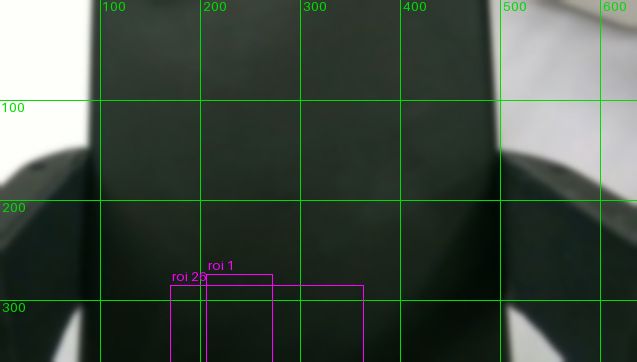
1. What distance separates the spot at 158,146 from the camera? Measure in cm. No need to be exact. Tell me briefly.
Around 9 cm.
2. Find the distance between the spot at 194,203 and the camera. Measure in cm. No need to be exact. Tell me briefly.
Somewhere near 9 cm.
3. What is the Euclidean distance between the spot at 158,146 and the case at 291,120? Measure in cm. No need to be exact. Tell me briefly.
That's roughly 2 cm.
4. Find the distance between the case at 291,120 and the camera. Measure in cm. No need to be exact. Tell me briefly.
It's 9 cm away.
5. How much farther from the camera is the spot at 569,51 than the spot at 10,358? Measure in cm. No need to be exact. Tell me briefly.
Approximately 20 cm.
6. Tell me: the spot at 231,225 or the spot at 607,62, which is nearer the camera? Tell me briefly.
It looks like the spot at 231,225 is nearer.
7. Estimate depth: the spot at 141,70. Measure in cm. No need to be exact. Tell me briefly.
Its depth is about 9 cm.
